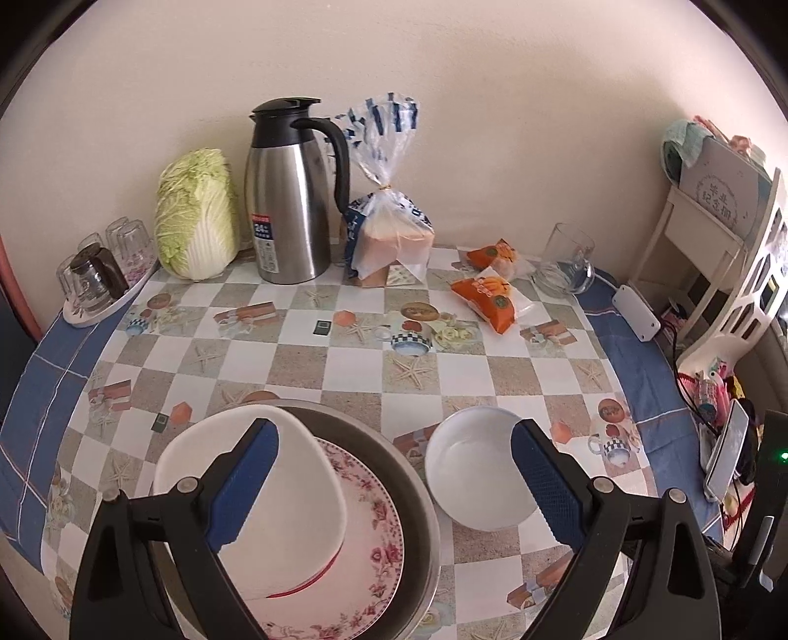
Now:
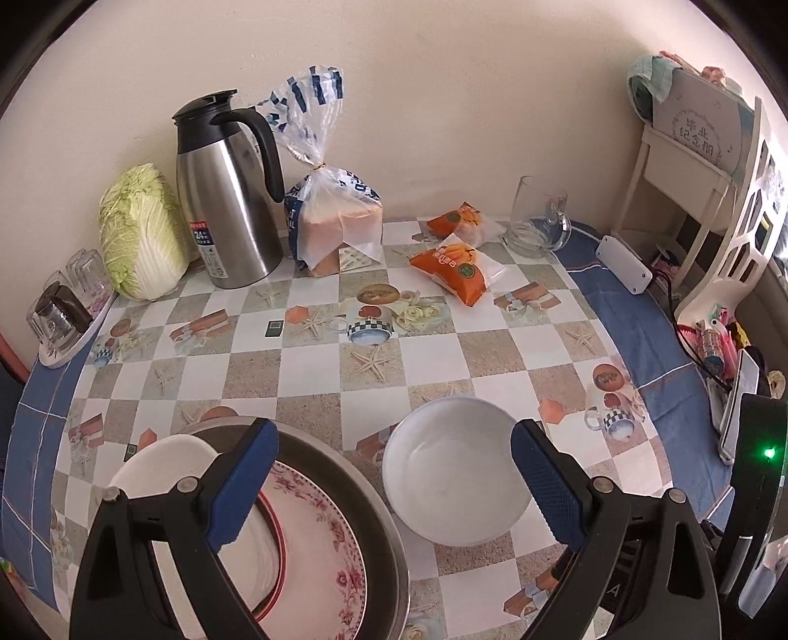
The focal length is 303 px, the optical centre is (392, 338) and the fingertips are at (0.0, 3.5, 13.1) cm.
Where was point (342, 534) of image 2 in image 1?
[384, 513]
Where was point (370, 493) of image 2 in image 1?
[415, 478]
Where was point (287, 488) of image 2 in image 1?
[335, 469]
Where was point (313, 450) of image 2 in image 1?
[367, 436]
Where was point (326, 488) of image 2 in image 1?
[375, 470]
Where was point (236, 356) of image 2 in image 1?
[283, 347]
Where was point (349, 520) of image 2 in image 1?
[394, 500]
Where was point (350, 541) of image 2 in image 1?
[392, 519]
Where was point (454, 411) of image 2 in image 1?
[486, 418]
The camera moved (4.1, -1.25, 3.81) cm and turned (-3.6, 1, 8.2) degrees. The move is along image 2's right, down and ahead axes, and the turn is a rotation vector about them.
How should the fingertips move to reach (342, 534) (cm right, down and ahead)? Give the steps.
Match in image 1: (384, 513)
Lens distortion: too large to triangulate
Depth ≈ 16.6 cm
Right of the camera ≈ -3.3 cm
Down from the camera ≈ 12.9 cm
Offset = (right, down, depth) − fingertips = (-3.3, 12.9, 16.6) − (0.0, 3.5, 13.1) = (-3.3, 9.4, 3.5) cm
Between the fingers? no
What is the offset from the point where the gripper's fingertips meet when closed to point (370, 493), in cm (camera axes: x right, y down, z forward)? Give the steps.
Match in image 1: (415, 478)
Lens distortion: too large to triangulate
Depth ≈ 17.9 cm
Right of the camera ≈ -1.5 cm
Down from the camera ≈ 10.1 cm
Offset = (right, down, depth) − fingertips = (-1.5, 10.1, 17.9) − (0.0, 3.5, 13.1) = (-1.5, 6.6, 4.8) cm
Between the fingers? no
